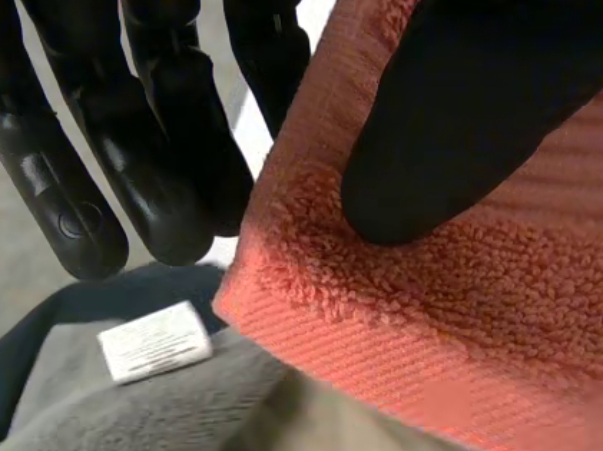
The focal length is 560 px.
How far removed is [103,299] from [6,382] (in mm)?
78

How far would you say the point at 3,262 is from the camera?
543 millimetres

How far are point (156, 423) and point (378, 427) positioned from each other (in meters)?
0.090

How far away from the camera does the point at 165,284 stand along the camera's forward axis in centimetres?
36.6

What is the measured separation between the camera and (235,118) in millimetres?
650

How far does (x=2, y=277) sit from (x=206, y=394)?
40.4 centimetres

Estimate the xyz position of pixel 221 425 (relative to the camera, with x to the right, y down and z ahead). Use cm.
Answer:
(-3.5, 8.7, 23.7)

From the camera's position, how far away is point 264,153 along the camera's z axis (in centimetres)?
53.4

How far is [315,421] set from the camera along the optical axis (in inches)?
10.10

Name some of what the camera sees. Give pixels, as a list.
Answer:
- towel [527,311]

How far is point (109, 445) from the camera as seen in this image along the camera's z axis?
0.207 meters

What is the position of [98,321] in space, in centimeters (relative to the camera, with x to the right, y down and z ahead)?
(-12.8, 6.0, 33.9)

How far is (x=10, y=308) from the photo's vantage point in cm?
54.7

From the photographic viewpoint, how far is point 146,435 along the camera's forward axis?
0.710 feet
